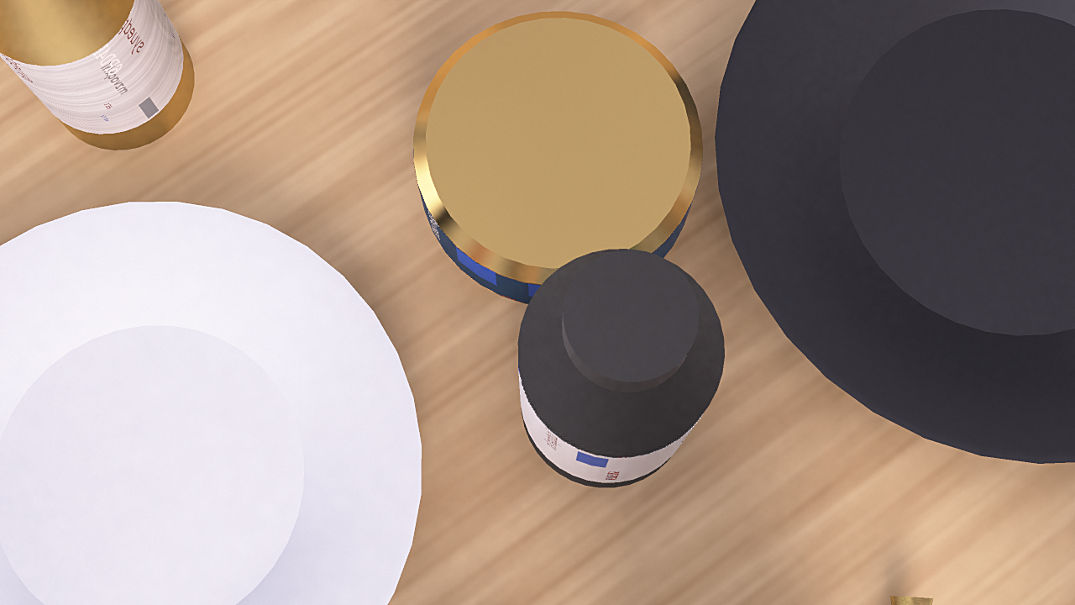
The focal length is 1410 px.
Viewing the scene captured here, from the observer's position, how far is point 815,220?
430mm

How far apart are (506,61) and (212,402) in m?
0.134

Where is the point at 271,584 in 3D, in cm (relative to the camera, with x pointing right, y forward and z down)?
(-7.7, 40.7, 8.2)

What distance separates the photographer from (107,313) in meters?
0.425

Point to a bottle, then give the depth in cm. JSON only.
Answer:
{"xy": [616, 365], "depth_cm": 30.8}

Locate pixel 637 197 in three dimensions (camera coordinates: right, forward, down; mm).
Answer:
(29, 404, -30)

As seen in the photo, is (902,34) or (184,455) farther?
(902,34)

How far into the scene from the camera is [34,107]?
44.8cm

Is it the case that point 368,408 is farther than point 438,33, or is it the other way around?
point 438,33

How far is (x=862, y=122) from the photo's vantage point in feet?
1.452

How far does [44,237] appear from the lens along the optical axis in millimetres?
422

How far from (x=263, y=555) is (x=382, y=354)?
0.068 metres

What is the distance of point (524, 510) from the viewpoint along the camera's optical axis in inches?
16.46

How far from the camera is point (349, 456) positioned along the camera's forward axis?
41.1 centimetres

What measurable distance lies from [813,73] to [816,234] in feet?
0.172

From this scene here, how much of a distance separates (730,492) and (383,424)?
4.13 inches

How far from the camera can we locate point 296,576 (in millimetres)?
406
